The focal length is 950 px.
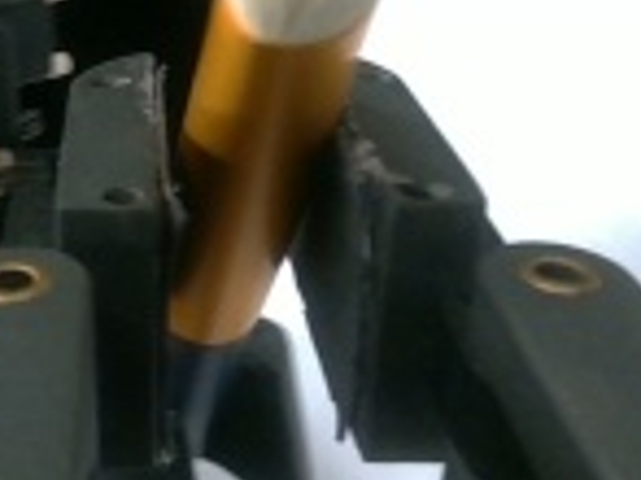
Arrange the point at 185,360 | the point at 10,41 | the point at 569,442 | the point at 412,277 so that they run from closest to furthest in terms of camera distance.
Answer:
1. the point at 569,442
2. the point at 412,277
3. the point at 185,360
4. the point at 10,41

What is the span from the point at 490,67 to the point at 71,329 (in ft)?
1.056

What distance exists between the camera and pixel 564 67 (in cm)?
33.5

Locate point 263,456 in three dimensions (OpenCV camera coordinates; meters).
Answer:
(-0.008, 0.027, 0.124)

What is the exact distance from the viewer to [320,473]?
0.300 m

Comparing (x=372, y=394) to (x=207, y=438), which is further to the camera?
(x=207, y=438)

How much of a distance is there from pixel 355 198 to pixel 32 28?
0.481 ft

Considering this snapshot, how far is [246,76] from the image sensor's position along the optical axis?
0.291 ft

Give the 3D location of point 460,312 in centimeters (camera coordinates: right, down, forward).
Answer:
(1.1, 0.6, 8.2)

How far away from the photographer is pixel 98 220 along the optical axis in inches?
3.09

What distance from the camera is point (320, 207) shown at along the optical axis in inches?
3.86

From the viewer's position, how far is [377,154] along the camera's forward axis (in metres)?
0.090

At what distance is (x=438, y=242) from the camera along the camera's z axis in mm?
83

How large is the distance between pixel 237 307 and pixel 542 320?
0.136ft

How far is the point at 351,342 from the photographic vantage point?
89 millimetres

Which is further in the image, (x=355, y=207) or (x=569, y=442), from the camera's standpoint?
(x=355, y=207)

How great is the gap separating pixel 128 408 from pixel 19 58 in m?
0.145
